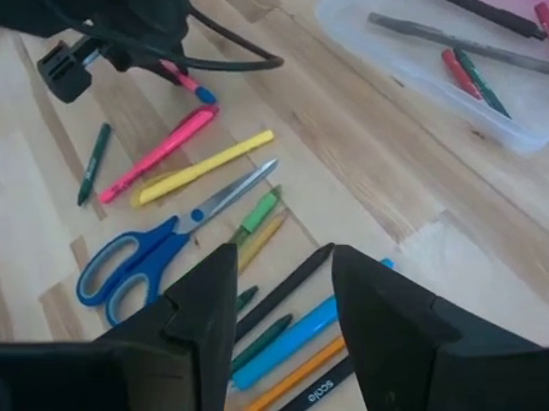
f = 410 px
Prompt: An instruction says 'move ___ from the teal pen @ column 105, row 130 to reach the black pen @ column 503, row 18' in the camera's view. Which word would make it wrong, left or right?
Response: left

Prompt: With the camera held level facing south, which way from centre lies the grey pen @ column 405, row 26, east or west?
Response: west

Prompt: If the black pen @ column 503, row 18 were nudged slightly leftward in the image, would it get farther sideways from the teal pen @ column 105, row 130?
Response: no

Prompt: Of the orange pencil @ column 309, row 370 and the grey pen @ column 405, row 26, how many sit further right in the photo than the grey pen @ column 405, row 26: none or one?
Response: none

